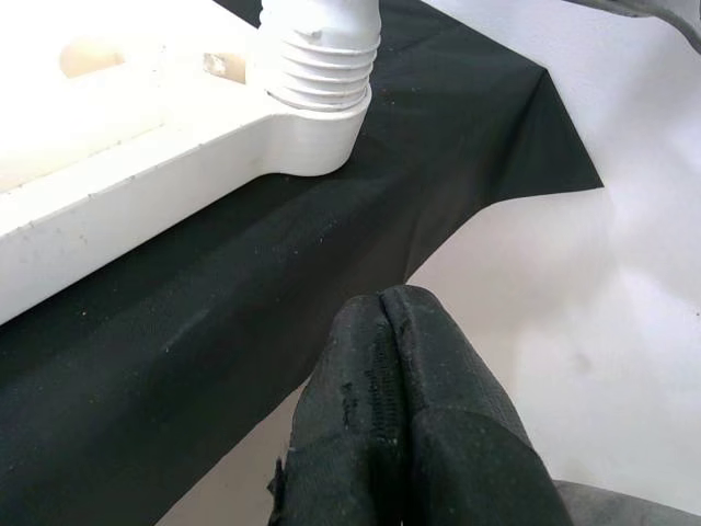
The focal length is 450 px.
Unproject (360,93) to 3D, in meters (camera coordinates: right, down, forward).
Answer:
(0.003, -0.078, 0.204)

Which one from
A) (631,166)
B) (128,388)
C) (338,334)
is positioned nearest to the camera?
(338,334)

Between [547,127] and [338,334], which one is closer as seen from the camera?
[338,334]

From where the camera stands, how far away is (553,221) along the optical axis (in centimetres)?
43.7

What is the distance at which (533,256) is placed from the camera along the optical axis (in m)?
0.475

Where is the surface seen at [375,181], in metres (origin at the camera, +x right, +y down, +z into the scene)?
(0.012, -0.044, 0.243)

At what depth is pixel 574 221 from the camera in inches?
16.66

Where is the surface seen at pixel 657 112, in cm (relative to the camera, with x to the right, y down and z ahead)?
(22.9, -11.3, 33.2)

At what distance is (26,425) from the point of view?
0.143 meters

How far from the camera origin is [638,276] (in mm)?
415

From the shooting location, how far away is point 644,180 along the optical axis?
1.198ft

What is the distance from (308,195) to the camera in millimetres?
226

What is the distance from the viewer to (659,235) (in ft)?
1.254

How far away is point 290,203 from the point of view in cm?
22.0

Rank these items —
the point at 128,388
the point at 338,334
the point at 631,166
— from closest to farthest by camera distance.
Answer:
the point at 338,334
the point at 128,388
the point at 631,166

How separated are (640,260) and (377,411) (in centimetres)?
43.1

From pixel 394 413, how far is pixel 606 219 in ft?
1.354

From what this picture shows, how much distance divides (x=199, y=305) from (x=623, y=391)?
51.0 centimetres

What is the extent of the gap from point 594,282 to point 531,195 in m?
0.119

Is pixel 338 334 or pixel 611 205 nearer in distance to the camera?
pixel 338 334

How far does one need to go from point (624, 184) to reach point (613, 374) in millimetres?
236

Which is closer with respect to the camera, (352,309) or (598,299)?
(352,309)

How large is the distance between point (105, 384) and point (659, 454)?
60.6cm
